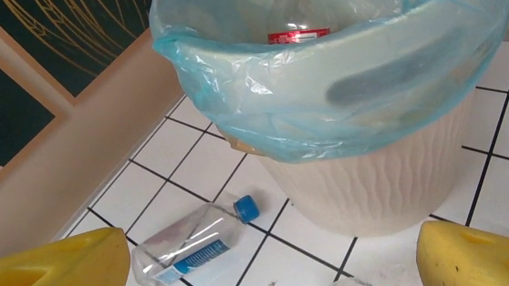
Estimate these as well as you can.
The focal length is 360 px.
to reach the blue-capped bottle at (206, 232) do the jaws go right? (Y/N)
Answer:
N
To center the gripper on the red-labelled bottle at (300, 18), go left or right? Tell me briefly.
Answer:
Right, that's it.
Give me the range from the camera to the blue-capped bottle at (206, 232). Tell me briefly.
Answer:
Around 44.8 cm.
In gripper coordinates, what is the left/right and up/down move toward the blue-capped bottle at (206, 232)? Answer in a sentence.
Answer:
The gripper should go 7.3 cm to the left and 26.3 cm down.
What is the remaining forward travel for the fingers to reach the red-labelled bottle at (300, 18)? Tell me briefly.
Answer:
About 33.8 cm.
